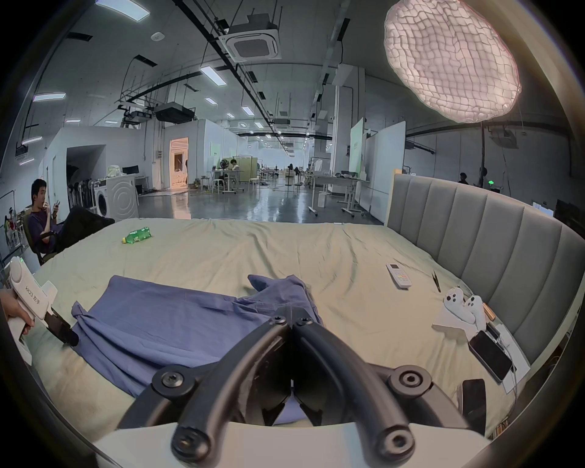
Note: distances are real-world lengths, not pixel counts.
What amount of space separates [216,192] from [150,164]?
3.602m

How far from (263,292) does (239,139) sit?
7.652 metres

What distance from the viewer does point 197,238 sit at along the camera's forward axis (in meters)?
0.717

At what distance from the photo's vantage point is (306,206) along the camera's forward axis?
395.4cm

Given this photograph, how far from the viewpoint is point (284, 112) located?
6.585m

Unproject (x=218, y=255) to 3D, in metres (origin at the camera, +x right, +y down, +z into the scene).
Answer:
(-0.272, 0.077, 0.590)

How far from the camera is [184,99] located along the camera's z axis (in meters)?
4.740

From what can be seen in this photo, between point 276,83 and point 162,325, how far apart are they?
26.468ft

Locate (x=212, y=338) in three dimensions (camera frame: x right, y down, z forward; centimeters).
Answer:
(-15.6, 20.3, 27.5)

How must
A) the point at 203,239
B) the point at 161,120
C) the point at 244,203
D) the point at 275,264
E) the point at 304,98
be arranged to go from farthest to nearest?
the point at 304,98 > the point at 161,120 > the point at 244,203 > the point at 203,239 > the point at 275,264

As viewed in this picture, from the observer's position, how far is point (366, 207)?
142.23 inches

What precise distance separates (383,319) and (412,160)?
973.6cm

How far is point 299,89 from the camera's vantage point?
556.7cm

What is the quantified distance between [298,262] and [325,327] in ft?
0.913

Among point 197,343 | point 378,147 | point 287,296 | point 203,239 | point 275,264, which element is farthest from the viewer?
point 378,147

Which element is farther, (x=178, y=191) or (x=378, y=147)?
(x=178, y=191)

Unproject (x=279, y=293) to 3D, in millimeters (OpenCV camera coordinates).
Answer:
(-30, 132, 372)

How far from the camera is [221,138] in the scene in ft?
21.571

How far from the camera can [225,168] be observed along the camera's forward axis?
231.04 inches

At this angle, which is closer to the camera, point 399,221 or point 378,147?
point 399,221

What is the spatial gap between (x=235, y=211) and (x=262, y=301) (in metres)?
3.255

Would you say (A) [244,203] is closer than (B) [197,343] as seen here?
No

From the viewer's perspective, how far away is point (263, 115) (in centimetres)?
641.9
